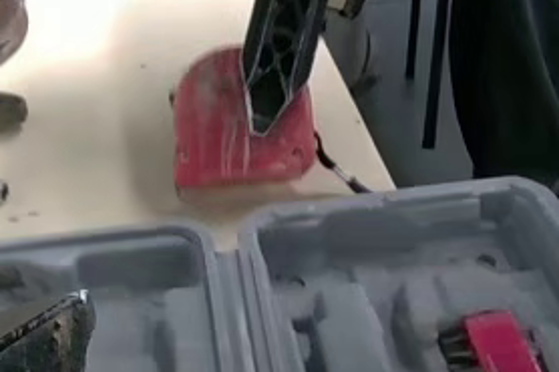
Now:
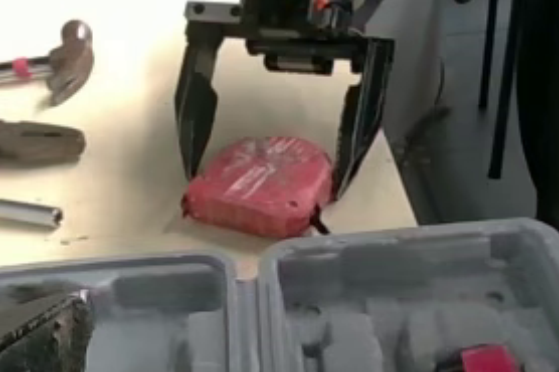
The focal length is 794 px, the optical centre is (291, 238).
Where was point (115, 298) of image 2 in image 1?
[79, 277]
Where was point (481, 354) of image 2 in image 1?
[487, 321]
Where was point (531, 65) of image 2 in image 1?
[465, 30]
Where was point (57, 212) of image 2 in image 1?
[2, 186]
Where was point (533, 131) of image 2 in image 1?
[468, 97]
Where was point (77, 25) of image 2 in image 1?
out of view
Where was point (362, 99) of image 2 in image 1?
moved
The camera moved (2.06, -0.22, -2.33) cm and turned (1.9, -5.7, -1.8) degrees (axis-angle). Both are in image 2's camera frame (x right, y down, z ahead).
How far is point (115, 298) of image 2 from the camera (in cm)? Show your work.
In image 1: (79, 277)
Lens distortion: small
Corrected for the turn = (79, 277) rotated by (-1.9, 5.7, 1.8) degrees = (160, 297)
Parallax in x = 160 − 115 = 45 px
Pixels from centre = 160 − 291 = -131 px
Depth = (focal length × move right − pixels from centre × move ahead) ÷ parallax = (794 × 2.06 − (-131) × (-2.33)) ÷ 45 = (1635.64 − 305.23) ÷ 45 = 1330.41 ÷ 45 = 29.6 cm
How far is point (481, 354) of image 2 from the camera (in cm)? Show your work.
In image 1: (487, 321)
Lens distortion: small
Corrected for the turn = (487, 321) rotated by (-1.9, 5.7, 1.8) degrees = (571, 358)
Parallax in x = 571 − 481 = 90 px
Pixels from centre = 571 − 291 = 280 px
Depth = (focal length × move right − pixels from centre × move ahead) ÷ parallax = (794 × 2.06 − 280 × (-2.33)) ÷ 90 = (1635.64 − (-652.4)) ÷ 90 = 2288.04 ÷ 90 = 25.4 cm
